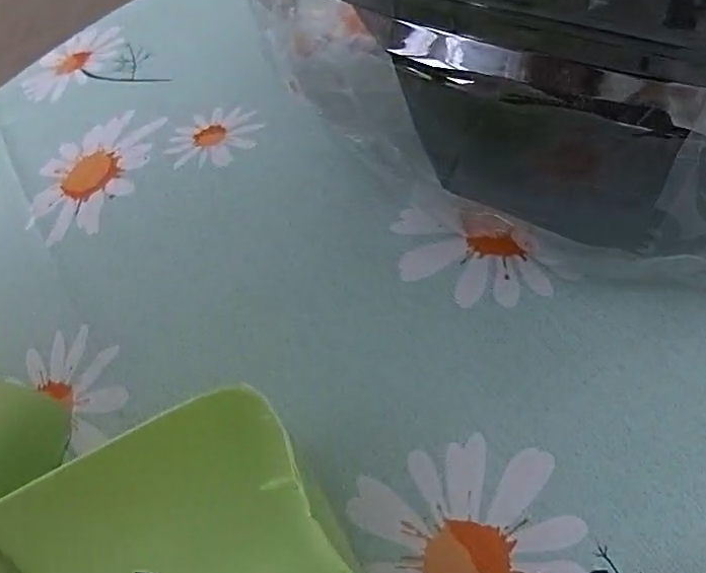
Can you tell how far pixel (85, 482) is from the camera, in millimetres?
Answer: 123 millimetres, roughly.
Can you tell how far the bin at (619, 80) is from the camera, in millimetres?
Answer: 95 millimetres, roughly.
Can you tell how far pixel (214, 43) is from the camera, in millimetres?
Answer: 273 millimetres, roughly.
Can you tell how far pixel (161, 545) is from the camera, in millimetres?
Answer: 125 millimetres, roughly.
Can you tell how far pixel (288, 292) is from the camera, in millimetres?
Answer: 183 millimetres, roughly.
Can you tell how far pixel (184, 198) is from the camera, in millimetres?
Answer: 215 millimetres, roughly.
